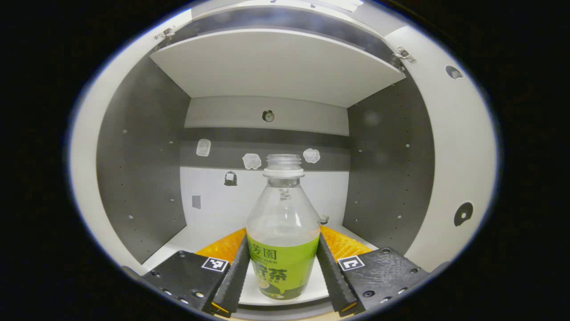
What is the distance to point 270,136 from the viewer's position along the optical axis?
34.4 centimetres

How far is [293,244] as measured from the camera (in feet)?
0.265

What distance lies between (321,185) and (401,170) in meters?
0.217

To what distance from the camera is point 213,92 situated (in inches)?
11.77

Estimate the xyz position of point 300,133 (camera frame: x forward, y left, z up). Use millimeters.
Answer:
(358, -41, 83)

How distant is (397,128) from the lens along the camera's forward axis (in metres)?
0.212

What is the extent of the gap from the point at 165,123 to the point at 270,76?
0.836 feet

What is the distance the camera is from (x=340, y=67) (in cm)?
20.1

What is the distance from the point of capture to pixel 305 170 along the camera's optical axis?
1.192 ft

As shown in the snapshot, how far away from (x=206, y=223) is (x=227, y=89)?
403mm

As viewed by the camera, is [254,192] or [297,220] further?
[254,192]

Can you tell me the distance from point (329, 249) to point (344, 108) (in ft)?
1.432

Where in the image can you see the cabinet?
(133, 178)

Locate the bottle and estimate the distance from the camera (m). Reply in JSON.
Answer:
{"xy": [282, 232], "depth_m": 0.085}

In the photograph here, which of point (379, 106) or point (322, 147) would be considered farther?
point (322, 147)

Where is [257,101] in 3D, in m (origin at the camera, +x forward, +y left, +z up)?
(0.337, 0.070, 0.179)

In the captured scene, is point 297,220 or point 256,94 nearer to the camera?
point 297,220

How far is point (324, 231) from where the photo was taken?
11.8 centimetres

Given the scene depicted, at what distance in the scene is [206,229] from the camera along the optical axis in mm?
315

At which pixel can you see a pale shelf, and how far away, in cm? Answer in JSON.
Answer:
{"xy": [276, 62], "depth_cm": 20.1}
